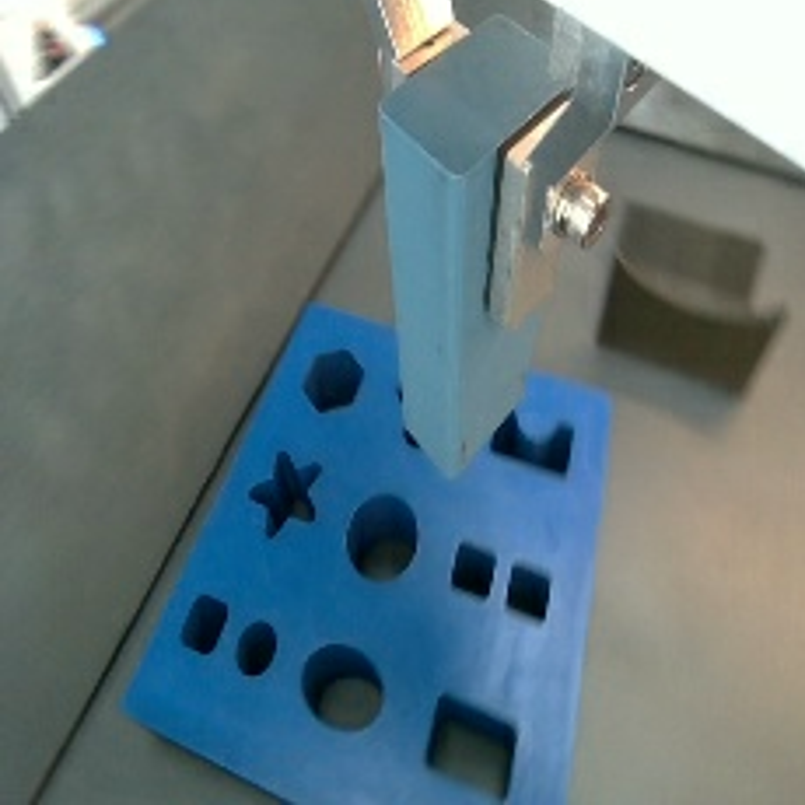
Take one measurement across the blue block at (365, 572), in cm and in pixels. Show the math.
Actual size ≈ 22.5 cm
Edge pixels: (208, 525), (583, 639)
Size in pixels = sqrt((583 - 208)^2 + (639 - 525)^2) = 392 px
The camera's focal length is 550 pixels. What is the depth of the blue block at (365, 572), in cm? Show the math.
Depth = focal length * actual size / size in pixels = 550 * 22.5 / 392 = 31.6 cm
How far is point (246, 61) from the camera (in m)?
0.472
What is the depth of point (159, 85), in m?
0.414
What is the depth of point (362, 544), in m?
0.360
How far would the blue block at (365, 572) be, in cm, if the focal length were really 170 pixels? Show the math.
Depth = focal length * actual size / size in pixels = 170 * 22.5 / 392 = 9.8 cm
